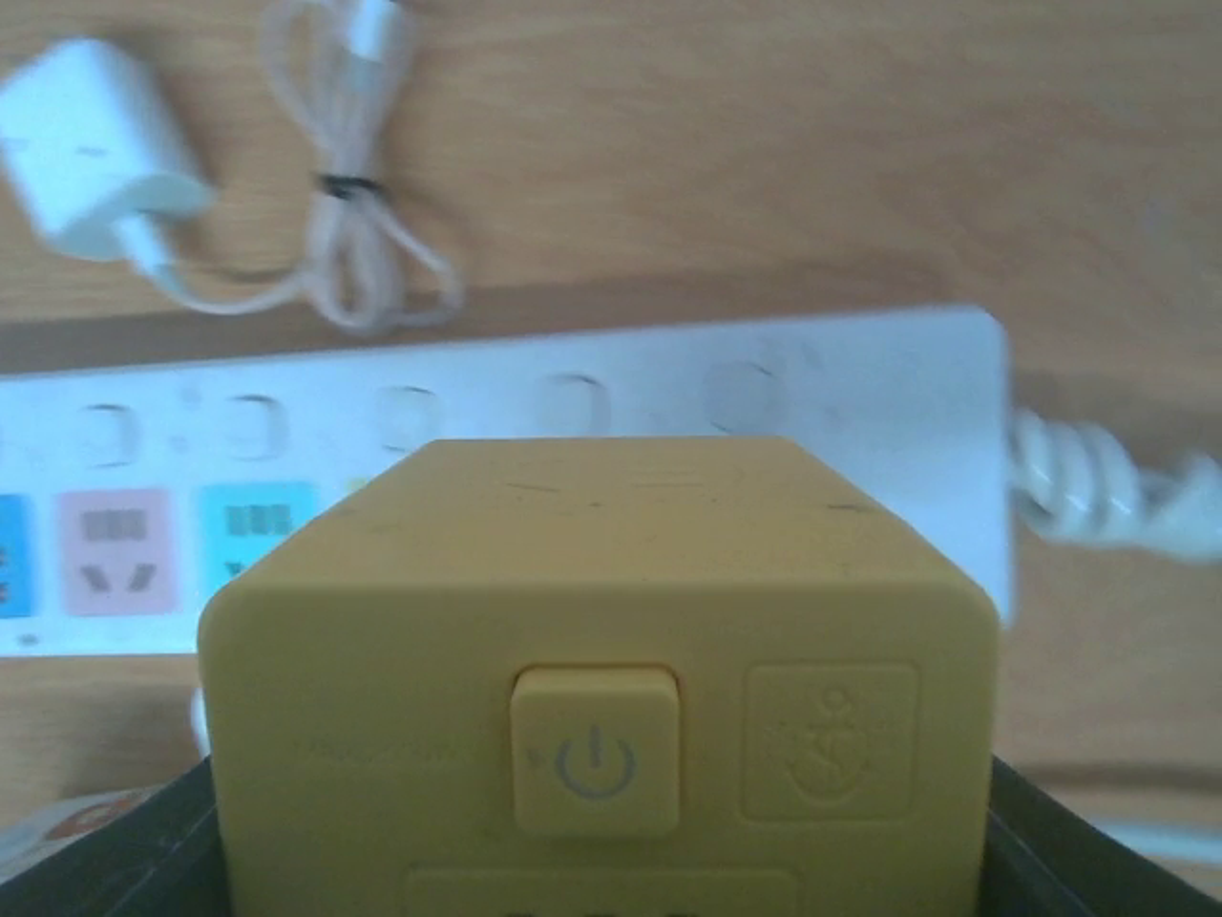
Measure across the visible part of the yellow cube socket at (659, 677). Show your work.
Actual span ≈ 5.9 cm
Endpoints: (203, 677), (993, 677)
Apparent span = 993 - 203 = 790 px
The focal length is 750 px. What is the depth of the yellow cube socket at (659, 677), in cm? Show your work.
Depth = focal length × actual span / apparent span = 750 × 5.9 / 790 = 5.6 cm
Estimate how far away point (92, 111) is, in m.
0.20
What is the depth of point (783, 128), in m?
0.20
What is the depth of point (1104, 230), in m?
0.20
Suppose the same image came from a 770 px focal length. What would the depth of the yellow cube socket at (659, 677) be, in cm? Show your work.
Depth = focal length × actual span / apparent span = 770 × 5.9 / 790 = 5.8 cm
